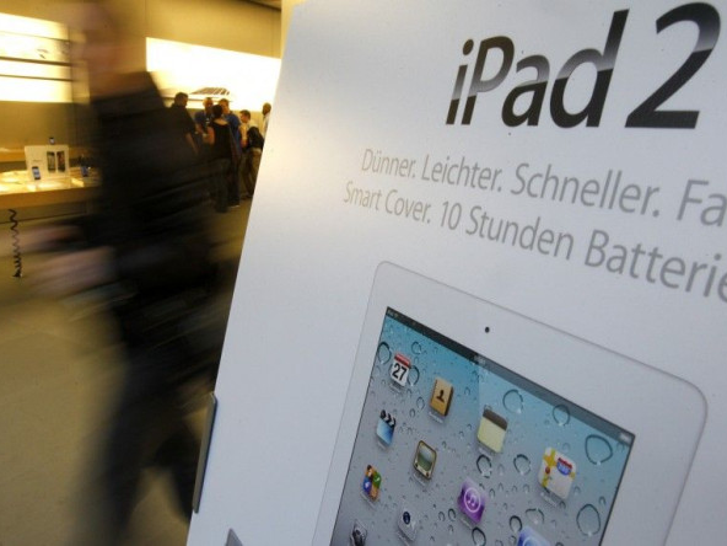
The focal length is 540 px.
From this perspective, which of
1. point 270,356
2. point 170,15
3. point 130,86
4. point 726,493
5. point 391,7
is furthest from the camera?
point 170,15

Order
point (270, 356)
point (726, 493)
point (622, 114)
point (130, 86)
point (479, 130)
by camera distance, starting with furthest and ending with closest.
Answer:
point (130, 86) > point (270, 356) > point (479, 130) > point (622, 114) > point (726, 493)

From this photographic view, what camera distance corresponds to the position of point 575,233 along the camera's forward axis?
483mm

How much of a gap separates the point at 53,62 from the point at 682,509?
8.36m

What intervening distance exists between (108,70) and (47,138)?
6.62 m

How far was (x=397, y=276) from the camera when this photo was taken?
64 centimetres

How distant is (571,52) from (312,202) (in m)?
0.42

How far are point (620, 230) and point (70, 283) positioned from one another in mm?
1772

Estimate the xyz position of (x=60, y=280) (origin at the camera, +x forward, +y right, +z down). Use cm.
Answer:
(176, -102, 3)

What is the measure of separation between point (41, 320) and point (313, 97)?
4264 mm

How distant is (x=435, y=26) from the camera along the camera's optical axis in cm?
64

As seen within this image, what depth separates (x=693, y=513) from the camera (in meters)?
0.39

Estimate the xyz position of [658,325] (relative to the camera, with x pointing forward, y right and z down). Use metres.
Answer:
(0.42, 0.23, 0.04)

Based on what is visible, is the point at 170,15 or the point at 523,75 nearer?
the point at 523,75

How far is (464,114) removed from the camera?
0.59 metres

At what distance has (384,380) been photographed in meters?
0.64

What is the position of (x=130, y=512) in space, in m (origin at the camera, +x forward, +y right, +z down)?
(2.22, -0.98, 1.01)

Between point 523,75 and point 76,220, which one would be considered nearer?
point 523,75

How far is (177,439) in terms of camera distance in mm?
2022

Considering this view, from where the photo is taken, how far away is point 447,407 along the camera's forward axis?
57cm

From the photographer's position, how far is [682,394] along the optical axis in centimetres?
40

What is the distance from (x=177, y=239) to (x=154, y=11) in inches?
305

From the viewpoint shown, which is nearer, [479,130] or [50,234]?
[479,130]
